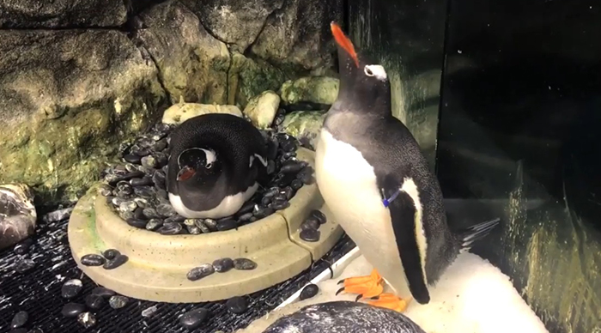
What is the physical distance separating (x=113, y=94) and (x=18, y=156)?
464 mm

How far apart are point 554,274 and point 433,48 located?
80 centimetres

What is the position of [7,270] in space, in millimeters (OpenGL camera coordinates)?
(-1010, -359, -2105)

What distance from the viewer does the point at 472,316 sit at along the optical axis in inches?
70.2

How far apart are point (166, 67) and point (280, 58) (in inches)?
25.3

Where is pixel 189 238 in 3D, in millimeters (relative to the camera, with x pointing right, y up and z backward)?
(-362, -233, -1989)

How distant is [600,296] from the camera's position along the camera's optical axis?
56.3 inches

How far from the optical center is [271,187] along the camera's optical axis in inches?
90.7

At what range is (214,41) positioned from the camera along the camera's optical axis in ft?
9.80

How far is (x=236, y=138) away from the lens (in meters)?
2.26

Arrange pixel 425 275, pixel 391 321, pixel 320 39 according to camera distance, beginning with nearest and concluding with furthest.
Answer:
pixel 391 321 < pixel 425 275 < pixel 320 39

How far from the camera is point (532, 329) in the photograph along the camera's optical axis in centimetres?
171

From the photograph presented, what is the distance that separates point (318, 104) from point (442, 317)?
1.62 metres

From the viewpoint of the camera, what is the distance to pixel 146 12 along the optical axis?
2789mm

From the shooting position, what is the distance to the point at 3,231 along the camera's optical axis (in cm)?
221

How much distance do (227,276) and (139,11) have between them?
1.43m

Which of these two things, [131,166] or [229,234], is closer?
[229,234]

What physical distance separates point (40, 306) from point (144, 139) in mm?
942

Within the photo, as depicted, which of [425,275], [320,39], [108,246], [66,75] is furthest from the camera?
[320,39]

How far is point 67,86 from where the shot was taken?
2529 mm

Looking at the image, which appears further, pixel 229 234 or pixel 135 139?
pixel 135 139

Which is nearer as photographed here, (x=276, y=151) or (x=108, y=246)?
(x=108, y=246)

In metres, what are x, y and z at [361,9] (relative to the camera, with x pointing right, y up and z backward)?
(0.29, 0.74, -2.85)
